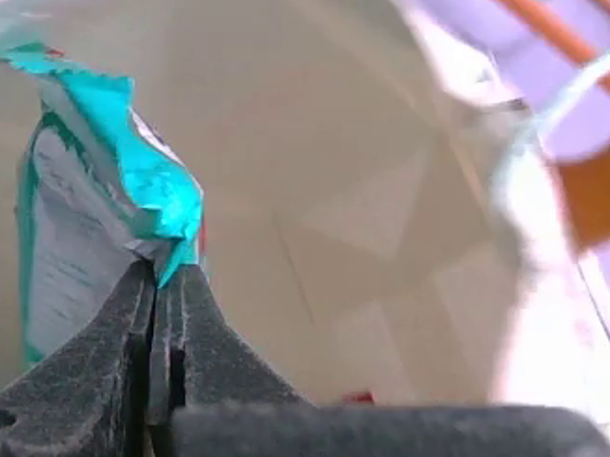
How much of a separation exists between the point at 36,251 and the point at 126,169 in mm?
51

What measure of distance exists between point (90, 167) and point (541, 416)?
0.394ft

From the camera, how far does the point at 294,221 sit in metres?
0.405

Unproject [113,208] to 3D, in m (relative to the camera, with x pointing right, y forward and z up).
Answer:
(-0.037, 0.140, 0.004)

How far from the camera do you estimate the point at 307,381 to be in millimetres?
372

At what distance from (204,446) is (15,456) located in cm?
1.1

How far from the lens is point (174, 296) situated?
4.63 inches

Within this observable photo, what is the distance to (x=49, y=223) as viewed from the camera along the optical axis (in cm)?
16.1

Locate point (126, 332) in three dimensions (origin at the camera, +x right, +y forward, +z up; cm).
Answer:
(-2.5, 10.0, -1.4)

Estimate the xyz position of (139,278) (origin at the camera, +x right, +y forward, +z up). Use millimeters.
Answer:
(-29, 128, -9)

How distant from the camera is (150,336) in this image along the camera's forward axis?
103 mm

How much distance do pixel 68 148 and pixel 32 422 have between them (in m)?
0.089

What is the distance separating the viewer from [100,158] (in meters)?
0.139

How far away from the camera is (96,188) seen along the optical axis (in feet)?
0.470

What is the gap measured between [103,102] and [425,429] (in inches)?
4.65

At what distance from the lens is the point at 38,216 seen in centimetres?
16.4

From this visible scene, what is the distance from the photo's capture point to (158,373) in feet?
0.291
